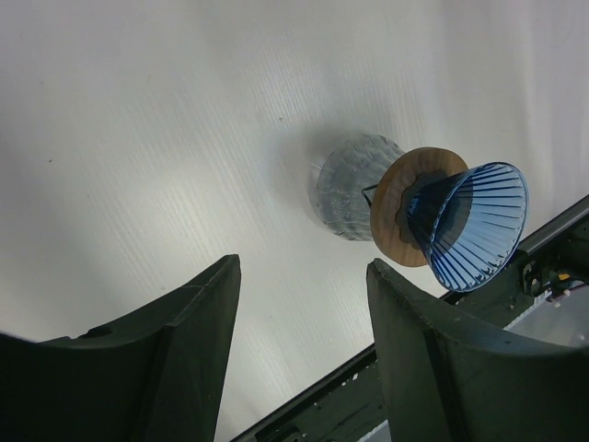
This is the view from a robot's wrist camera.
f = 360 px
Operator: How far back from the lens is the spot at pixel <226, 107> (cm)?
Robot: Around 30.0 cm.
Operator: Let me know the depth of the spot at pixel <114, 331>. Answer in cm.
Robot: Approximately 7.3 cm.
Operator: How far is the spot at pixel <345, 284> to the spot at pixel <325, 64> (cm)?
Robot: It comes to 23.7 cm.
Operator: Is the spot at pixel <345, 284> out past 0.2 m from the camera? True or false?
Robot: true
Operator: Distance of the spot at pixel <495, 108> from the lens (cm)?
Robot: About 43.6 cm.
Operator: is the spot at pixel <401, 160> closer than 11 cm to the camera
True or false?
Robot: false
